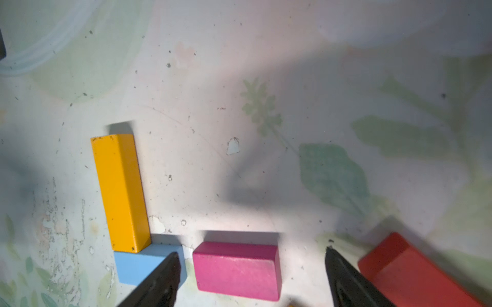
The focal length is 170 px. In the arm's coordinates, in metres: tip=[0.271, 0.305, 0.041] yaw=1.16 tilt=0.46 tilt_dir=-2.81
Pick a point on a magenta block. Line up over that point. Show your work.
Magenta block: pixel (236, 268)
Spot straight below the gripper: (260, 229)
Error right in the picture ≈ -0.013 m
Error up in the picture ≈ -0.021 m
Picture right, in the arm's axes = (cos(yaw), sin(yaw)) = (cos(1.16), sin(1.16)) = (0.399, 0.917)
Picture up, in the arm's axes = (-sin(yaw), cos(yaw)) = (-0.917, 0.399)
Move = error right × picture right + error up × picture up = -0.013 × (0.399, 0.917) + (-0.021) × (-0.917, 0.399) = (0.014, -0.020) m
Goal = tip + move = (0.271, 0.305) + (0.014, -0.020) = (0.285, 0.285) m
Distance to move = √(0.014² + (-0.020)²) = 0.024 m
Lined up before the move (within 0.02 m)? 0.024 ≥ 0.02, so no
